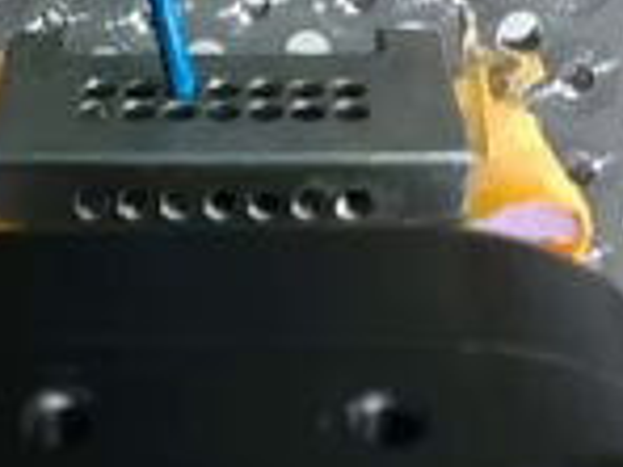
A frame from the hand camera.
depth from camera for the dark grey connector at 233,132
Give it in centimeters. 12.2 centimeters
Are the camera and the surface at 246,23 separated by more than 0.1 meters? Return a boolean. True
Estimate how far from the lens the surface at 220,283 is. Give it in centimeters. 8.7 centimeters
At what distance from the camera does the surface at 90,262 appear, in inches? 3.5 inches
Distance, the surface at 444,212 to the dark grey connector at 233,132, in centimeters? 2.2 centimeters
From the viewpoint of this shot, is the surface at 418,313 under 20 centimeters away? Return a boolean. True
